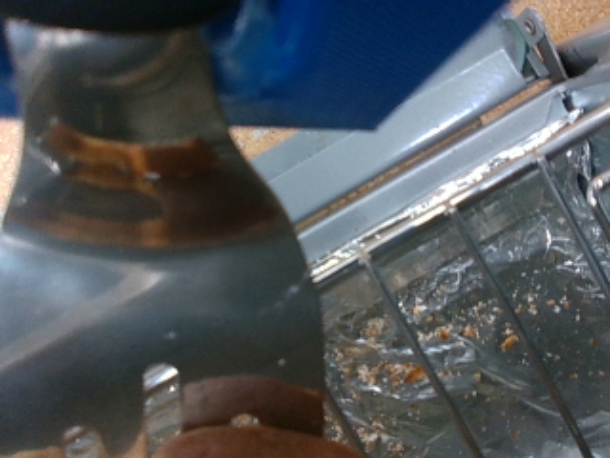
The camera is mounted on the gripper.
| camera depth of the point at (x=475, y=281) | 0.171m. |
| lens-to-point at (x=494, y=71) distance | 0.167m. |
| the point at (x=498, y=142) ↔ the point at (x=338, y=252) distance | 0.051m. |
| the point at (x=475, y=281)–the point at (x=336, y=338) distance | 0.044m. |
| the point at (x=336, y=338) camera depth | 0.167m. |
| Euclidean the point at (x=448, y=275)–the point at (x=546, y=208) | 0.034m. |
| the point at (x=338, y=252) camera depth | 0.153m. |
